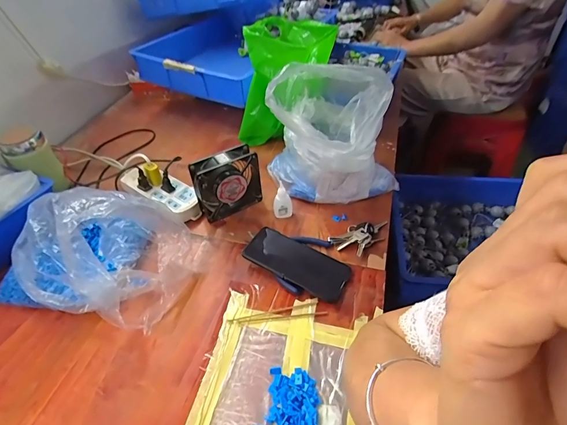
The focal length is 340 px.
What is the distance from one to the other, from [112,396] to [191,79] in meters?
0.739

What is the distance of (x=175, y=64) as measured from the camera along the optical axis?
888 mm

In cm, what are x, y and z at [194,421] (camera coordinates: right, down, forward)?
(-10.9, 25.6, 42.2)

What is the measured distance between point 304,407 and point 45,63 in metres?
1.024

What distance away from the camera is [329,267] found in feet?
1.887

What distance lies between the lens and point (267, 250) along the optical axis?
57.2 centimetres

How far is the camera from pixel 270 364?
468mm

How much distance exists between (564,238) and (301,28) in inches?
35.96

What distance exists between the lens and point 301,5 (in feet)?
3.940

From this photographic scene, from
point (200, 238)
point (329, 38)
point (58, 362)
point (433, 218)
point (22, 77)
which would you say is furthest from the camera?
point (433, 218)

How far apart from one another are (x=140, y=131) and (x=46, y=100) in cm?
26.3

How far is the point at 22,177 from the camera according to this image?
2.131 ft

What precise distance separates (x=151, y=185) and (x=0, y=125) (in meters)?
0.527

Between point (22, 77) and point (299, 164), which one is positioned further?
point (22, 77)

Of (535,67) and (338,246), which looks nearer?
(338,246)

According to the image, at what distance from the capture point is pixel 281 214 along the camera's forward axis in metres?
0.665

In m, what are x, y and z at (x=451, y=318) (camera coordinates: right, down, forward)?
(0.059, 0.038, 0.122)

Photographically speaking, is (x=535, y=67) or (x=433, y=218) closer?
(x=433, y=218)

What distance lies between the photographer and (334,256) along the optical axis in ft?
1.981

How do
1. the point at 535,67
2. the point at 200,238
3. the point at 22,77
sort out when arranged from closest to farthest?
the point at 200,238 < the point at 22,77 < the point at 535,67

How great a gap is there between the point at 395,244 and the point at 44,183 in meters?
0.879

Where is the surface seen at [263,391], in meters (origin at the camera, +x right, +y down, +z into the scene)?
(-0.025, 0.231, 0.443)

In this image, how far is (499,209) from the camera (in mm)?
1180
